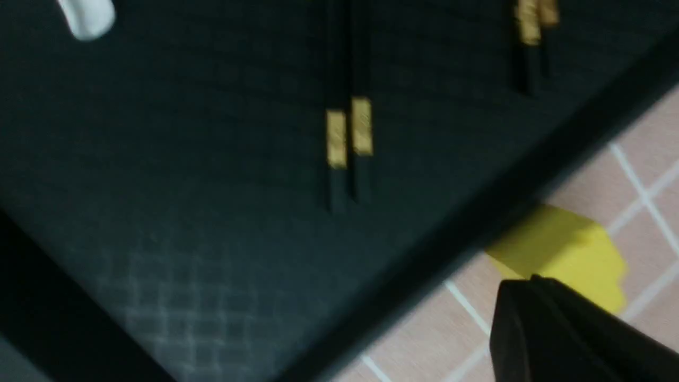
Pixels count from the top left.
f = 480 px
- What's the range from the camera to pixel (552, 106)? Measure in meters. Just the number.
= 0.199
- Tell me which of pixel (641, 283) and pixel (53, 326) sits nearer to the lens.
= pixel (53, 326)
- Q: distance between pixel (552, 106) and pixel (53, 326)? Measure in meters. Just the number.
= 0.208
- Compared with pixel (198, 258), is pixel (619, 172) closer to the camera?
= No
